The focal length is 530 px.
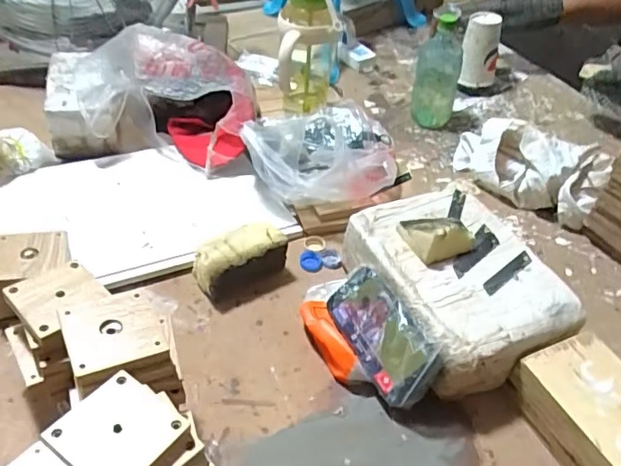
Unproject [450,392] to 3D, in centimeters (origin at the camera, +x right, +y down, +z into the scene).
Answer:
(16.6, 19.1, 62.8)

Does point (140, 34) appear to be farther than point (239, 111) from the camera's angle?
Yes

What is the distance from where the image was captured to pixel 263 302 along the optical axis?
742 mm

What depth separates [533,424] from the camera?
2.036 feet

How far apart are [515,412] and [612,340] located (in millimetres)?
200

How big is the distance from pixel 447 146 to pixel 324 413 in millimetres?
629

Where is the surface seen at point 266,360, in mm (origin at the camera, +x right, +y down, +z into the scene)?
(-57, 163, 665)

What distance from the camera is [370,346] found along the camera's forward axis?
2.135ft

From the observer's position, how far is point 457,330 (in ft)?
2.009

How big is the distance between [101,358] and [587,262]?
0.737 m

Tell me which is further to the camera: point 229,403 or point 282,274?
point 282,274

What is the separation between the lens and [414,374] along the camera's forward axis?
0.601m

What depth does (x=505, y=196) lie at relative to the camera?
93.3 cm

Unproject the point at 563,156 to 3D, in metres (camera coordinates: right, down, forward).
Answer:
(0.403, -0.119, 0.882)

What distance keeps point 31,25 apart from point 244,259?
70.5cm

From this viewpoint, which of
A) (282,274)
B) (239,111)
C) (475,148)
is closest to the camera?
(282,274)

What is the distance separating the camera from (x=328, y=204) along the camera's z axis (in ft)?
2.756

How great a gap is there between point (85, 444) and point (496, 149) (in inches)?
30.99

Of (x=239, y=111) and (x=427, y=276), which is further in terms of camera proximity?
(x=239, y=111)

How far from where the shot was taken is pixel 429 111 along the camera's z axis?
1.077 meters

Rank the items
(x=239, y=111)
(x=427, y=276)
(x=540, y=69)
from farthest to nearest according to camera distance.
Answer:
1. (x=540, y=69)
2. (x=239, y=111)
3. (x=427, y=276)

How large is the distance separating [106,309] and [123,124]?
62.0 cm

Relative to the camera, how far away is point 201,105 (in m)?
0.947
